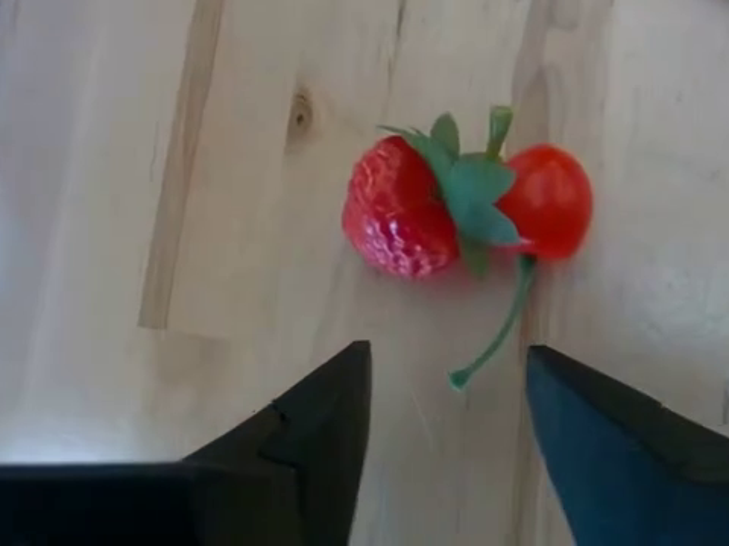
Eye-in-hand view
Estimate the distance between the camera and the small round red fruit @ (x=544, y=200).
3.8 in
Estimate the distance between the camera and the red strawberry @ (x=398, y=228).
4.0 in
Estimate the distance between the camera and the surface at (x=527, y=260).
4.4 in
